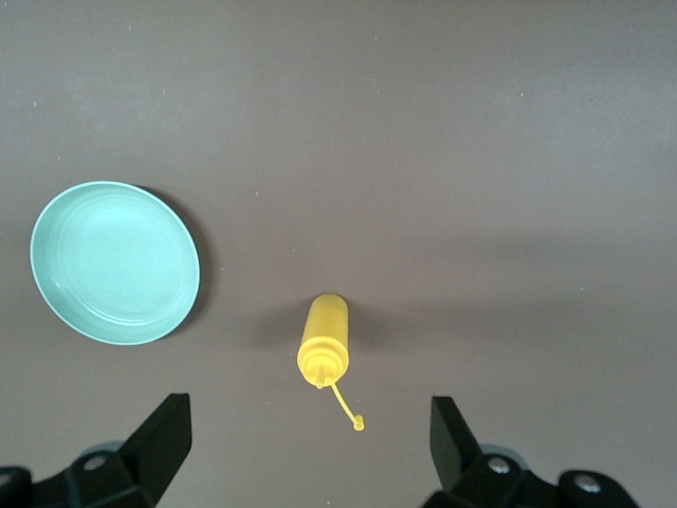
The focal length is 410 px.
For the green plate, the width is 20.0 cm.
Ranking the green plate and the yellow bottle by depth, the farther comes out as the green plate.
